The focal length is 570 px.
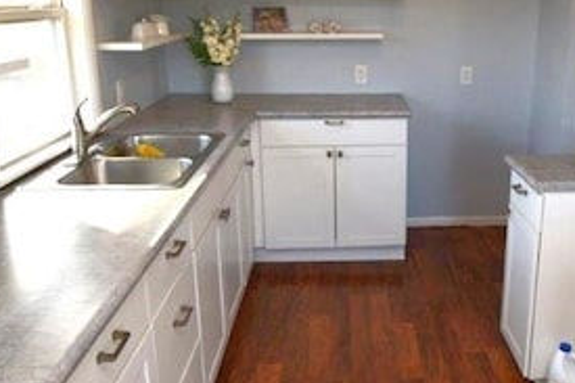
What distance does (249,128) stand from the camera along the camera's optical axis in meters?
3.18

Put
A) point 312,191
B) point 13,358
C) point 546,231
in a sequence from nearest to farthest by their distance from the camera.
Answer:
point 13,358 → point 546,231 → point 312,191

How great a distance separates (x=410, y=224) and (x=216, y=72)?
5.41ft

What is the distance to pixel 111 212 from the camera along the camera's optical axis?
1.82 meters

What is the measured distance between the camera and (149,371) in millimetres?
1635

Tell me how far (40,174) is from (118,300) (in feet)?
3.48

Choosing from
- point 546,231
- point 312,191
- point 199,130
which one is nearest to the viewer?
point 546,231

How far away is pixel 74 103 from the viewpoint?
2.64 metres

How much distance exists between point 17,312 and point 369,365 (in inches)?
62.9

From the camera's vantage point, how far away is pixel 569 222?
200cm

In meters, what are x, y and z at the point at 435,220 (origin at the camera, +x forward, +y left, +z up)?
(3.94, -1.06, -0.20)

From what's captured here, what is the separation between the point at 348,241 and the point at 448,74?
1297 millimetres

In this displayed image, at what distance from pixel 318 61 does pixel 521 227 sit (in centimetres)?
190

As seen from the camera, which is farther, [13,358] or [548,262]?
[548,262]

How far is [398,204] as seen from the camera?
10.8 ft

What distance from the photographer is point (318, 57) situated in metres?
3.66

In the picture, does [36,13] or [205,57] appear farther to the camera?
[205,57]

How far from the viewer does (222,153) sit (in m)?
2.44

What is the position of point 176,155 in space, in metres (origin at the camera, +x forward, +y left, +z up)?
(2.72, 0.47, 0.17)

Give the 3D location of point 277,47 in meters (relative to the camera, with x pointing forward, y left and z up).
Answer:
(3.65, 0.05, 0.92)

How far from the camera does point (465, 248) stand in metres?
3.59

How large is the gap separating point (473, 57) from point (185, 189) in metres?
2.39

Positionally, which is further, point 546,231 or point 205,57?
point 205,57
